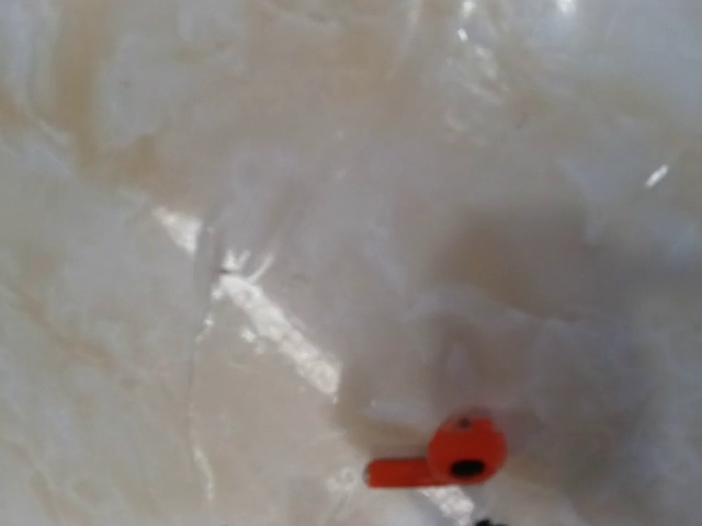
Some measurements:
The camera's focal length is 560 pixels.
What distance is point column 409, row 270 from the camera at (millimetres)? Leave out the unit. 113
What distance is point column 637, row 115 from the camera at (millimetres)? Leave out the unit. 96
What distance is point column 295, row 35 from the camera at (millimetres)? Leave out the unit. 113
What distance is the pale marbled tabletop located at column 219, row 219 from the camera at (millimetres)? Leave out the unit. 124
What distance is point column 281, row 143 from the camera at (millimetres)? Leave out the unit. 117
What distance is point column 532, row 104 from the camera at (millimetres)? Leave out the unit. 102
